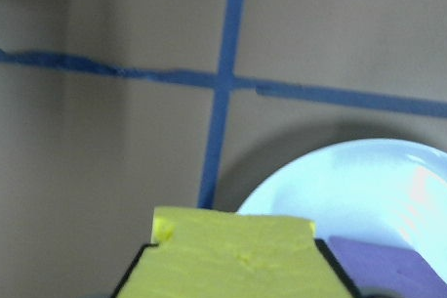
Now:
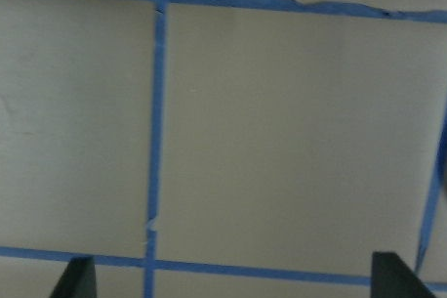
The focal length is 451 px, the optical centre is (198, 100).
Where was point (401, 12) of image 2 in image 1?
[137, 69]
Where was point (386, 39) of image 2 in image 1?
[120, 103]
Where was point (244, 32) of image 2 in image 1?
out of view
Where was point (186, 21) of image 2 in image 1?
out of view
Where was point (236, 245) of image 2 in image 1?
out of view
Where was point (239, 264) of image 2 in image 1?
out of view
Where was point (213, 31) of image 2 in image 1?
out of view
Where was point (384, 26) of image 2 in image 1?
[116, 87]
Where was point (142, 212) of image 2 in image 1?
out of view
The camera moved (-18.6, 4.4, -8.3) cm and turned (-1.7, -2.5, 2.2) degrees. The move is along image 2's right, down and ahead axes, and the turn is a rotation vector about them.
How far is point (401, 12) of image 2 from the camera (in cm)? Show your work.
Same point in image 1: (137, 69)
Lens distortion: small
Corrected for the turn = (137, 69) rotated by (1.7, 2.5, -2.2) degrees = (155, 58)
Disparity in x = 155 - 401 = -246 px
Pixels from centre = 155 - 198 = -43 px
Depth = (focal length · move right - pixels from centre · move ahead) / disparity = (451 · (-18.6) - (-43) · (-8.3)) / (-246) = (-8388.6 - 356.9) / (-246) = -8745.5 / (-246) = 35.6 cm
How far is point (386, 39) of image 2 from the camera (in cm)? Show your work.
Same point in image 1: (120, 103)
Lens distortion: small
Corrected for the turn = (120, 103) rotated by (1.7, 2.5, -2.2) degrees = (140, 92)
Disparity in x = 140 - 386 = -246 px
Pixels from centre = 140 - 198 = -58 px
Depth = (focal length · move right - pixels from centre · move ahead) / disparity = (451 · (-18.6) - (-58) · (-8.3)) / (-246) = (-8388.6 - 481.4) / (-246) = -8870 / (-246) = 36.1 cm
